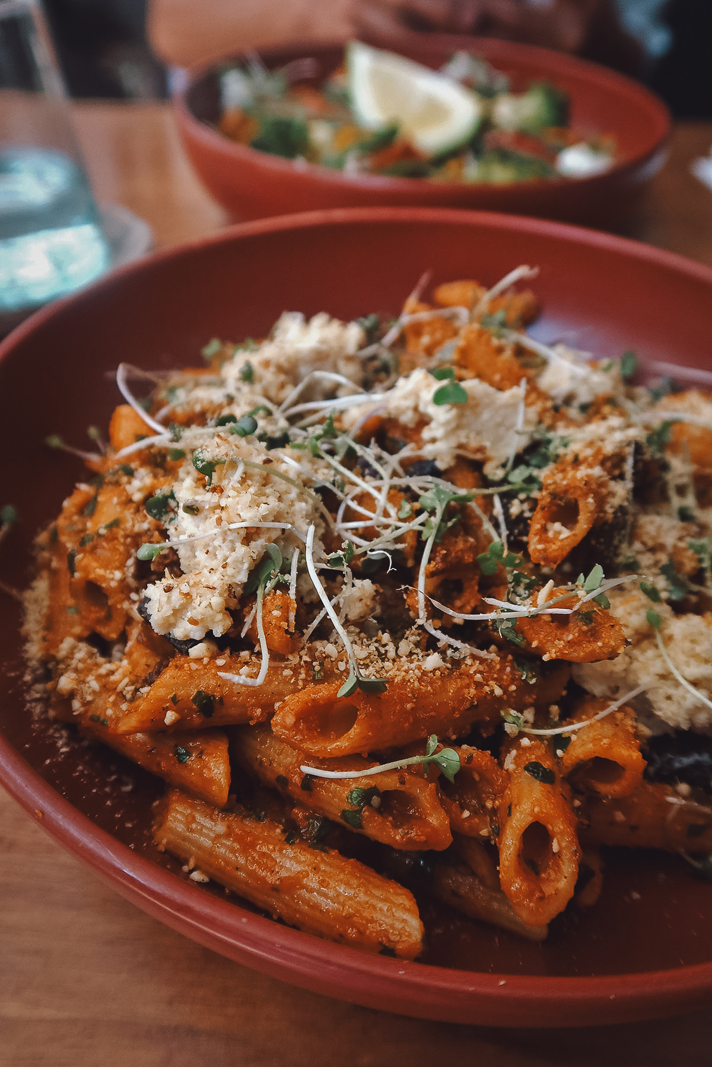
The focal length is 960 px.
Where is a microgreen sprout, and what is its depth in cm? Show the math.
Location: (339, 628)
Edge pixels: (307, 532), (364, 692)
Size in pixels = √((364 − 307)² + (692 − 532)²) = 170 px
True size ≈ 3.2 cm
Depth = focal length × true size ÷ size in pixels = 960 × 3.2 ÷ 170 = 18.1 cm
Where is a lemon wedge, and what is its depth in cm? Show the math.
Location: (410, 99)
Edge pixels: (346, 64), (474, 133)
Size in pixels = √((474 − 346)² + (133 − 64)²) = 145 px
True size ≈ 6.2 cm
Depth = focal length × true size ÷ size in pixels = 960 × 6.2 ÷ 145 = 41.0 cm
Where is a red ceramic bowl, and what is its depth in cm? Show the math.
Location: (525, 197)
Edge pixels: (188, 155), (666, 138)
Size in pixels = √((666 − 188)² + (155 − 138)²) = 478 px
True size ≈ 16.3 cm
Depth = focal length × true size ÷ size in pixels = 960 × 16.3 ÷ 478 = 32.7 cm
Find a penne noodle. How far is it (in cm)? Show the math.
Location: (409, 708)
Edge pixels: (275, 731), (567, 676)
Size in pixels = √((567 − 275)² + (731 − 676)²) = 297 px
True size ≈ 5.8 cm
Depth = focal length × true size ÷ size in pixels = 960 × 5.8 ÷ 297 = 18.7 cm
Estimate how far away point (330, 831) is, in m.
0.19
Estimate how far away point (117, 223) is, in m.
0.36
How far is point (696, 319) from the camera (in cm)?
26.3
